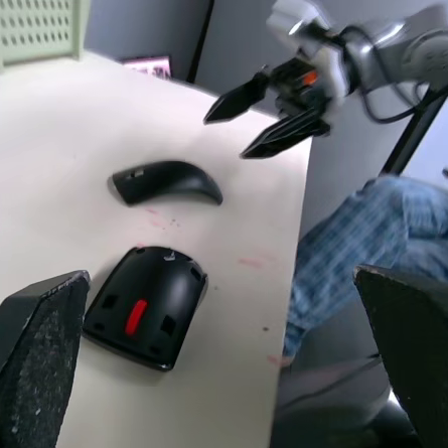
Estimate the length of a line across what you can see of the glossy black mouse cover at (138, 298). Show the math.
Actual span ≈ 5.5 cm
Endpoints: (105, 285), (190, 320)
Apparent span = sqrt((190 - 105)^2 + (320 - 285)^2) = 92 px
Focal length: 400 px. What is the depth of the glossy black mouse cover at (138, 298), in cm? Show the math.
Distance from the camera = focal length * actual span / apparent span = 400 * 5.5 / 92 = 23.9 cm
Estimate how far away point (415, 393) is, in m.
0.078
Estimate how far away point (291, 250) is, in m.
0.361
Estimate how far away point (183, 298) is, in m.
0.241
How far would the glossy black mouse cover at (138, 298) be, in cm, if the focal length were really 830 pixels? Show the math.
Distance from the camera = focal length * actual span / apparent span = 830 * 5.5 / 92 = 49.6 cm
